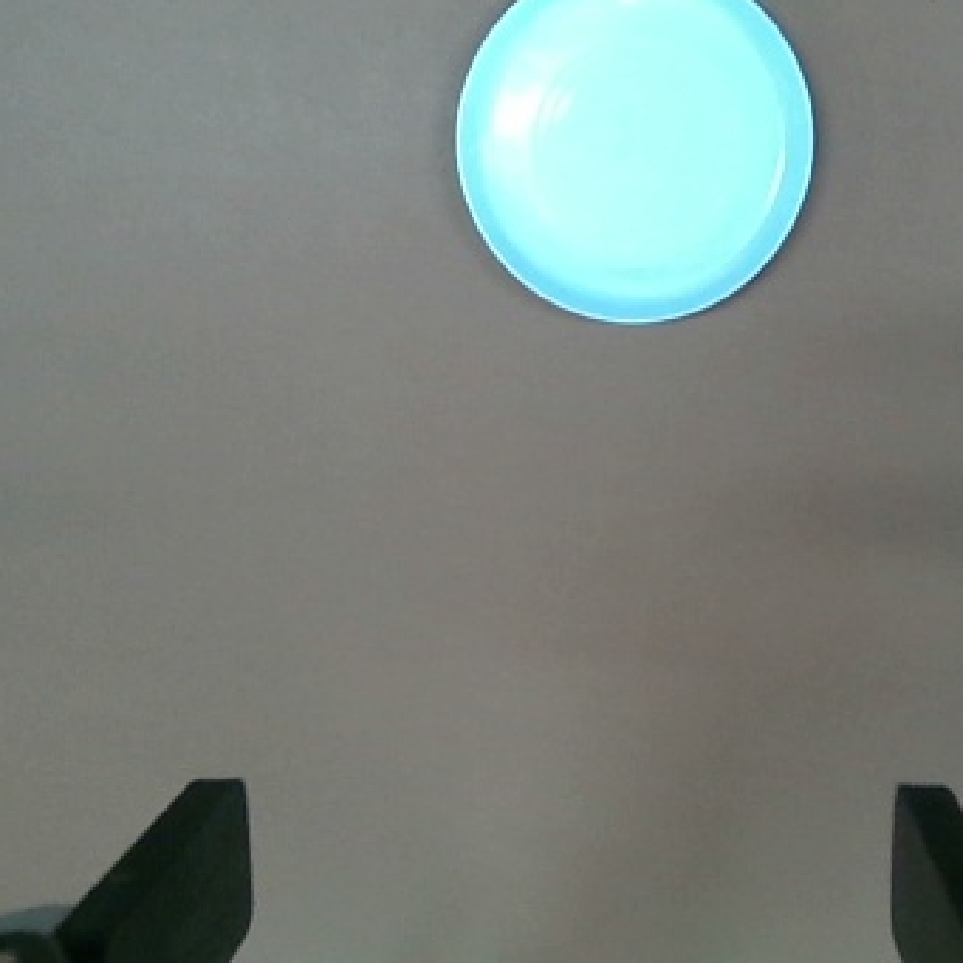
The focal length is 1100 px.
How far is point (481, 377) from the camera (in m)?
0.62
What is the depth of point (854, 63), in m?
0.57
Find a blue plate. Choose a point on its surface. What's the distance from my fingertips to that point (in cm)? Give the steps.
Where the fingertips would meet: pixel (569, 846), depth: about 16.4 cm
Blue plate: pixel (633, 139), depth: about 57.7 cm
Ahead = object depth - fingertip depth = 57.7 - 16.4 = 41.3 cm
Right of the fingertips: about 0.8 cm
Down from the fingertips: about -21.7 cm
Total distance = sqrt(ahead^2 + right^2 + down^2) = sqrt(41.3^2 + 0.8^2 + (-21.7)^2) = 46.7 cm
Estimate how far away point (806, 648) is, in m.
0.64
